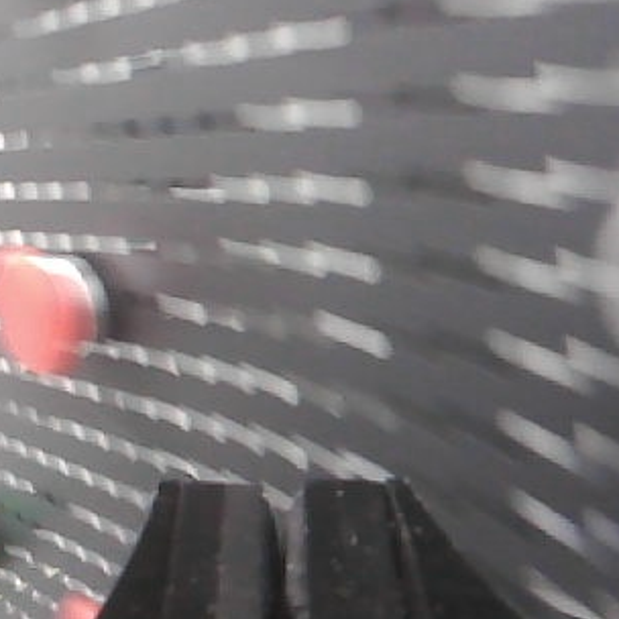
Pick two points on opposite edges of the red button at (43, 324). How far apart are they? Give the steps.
Real size ≈ 4.1 cm
Edge pixels: (43, 253), (43, 373)
Size in the image = 373 - 253 = 120 px
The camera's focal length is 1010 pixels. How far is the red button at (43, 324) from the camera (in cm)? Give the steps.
Distance = focal length · real size / size in the image = 1010 · 4.1 / 120 = 34.5 cm
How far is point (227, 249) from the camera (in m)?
0.26
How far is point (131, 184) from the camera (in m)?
0.29
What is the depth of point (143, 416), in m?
0.32
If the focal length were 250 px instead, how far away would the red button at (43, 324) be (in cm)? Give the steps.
Distance = focal length · real size / size in the image = 250 · 4.1 / 120 = 8.5 cm
